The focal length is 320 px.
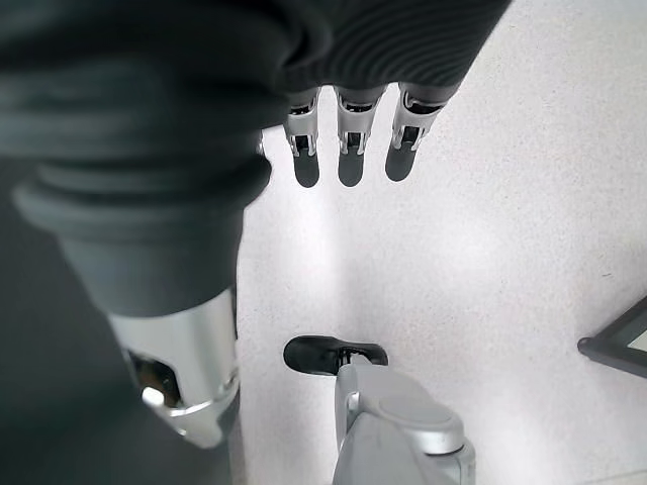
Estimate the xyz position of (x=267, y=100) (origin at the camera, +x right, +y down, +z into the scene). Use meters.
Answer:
(-0.008, -0.030, 0.060)

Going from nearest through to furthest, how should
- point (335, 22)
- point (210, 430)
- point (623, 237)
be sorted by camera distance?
point (335, 22) → point (210, 430) → point (623, 237)

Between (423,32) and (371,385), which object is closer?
(423,32)

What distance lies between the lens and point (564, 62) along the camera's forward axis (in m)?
0.574

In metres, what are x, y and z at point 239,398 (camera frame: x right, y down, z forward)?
(-0.122, 0.249, 0.570)

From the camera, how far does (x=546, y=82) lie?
0.575m

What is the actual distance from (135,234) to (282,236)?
0.531 meters

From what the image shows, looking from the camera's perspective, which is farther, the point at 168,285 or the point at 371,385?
the point at 371,385

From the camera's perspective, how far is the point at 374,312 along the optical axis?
1.857ft

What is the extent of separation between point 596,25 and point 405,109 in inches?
29.48

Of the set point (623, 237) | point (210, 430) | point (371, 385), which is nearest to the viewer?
point (210, 430)

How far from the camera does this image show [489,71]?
1.931 feet

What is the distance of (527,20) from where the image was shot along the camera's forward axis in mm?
588

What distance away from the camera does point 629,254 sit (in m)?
0.540

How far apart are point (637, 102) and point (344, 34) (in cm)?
79.0

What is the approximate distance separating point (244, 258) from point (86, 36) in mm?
559

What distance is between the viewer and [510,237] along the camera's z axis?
562 millimetres

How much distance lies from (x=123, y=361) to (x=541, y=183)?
2.234 feet

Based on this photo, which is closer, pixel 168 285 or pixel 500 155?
pixel 168 285

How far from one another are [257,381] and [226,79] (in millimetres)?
579

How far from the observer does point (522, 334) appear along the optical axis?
548 mm

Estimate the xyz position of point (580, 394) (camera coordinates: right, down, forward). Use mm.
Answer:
(455, 227, 531)

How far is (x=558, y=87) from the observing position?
0.572m
